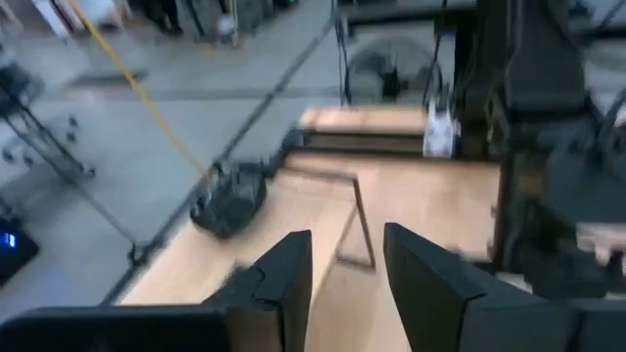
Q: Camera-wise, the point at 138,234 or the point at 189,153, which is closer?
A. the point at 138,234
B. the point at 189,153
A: A
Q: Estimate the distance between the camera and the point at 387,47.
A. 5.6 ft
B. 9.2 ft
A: A
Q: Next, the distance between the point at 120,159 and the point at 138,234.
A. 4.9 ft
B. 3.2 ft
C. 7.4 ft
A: B
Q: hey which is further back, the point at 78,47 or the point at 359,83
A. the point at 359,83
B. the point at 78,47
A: B
